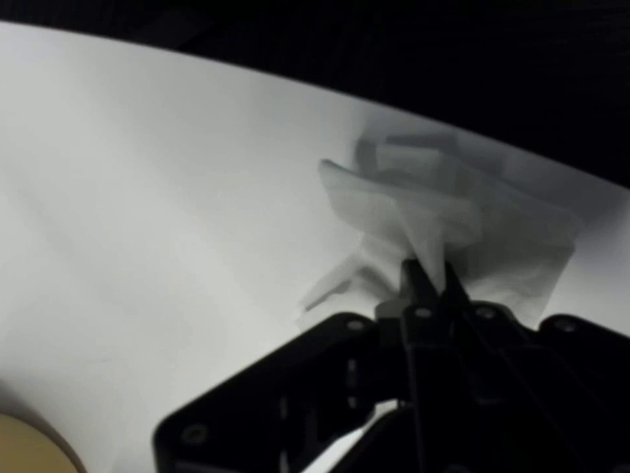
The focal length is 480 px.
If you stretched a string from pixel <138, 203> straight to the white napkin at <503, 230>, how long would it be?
13.5 cm
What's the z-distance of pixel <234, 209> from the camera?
18.1 cm
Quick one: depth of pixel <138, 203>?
18.8 cm
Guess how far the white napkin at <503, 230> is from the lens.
16.2 cm
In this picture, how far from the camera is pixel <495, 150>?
15.8 cm
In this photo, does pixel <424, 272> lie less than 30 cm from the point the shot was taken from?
yep
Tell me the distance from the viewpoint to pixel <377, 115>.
16.2 cm
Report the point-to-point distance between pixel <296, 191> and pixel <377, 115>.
3.9 cm
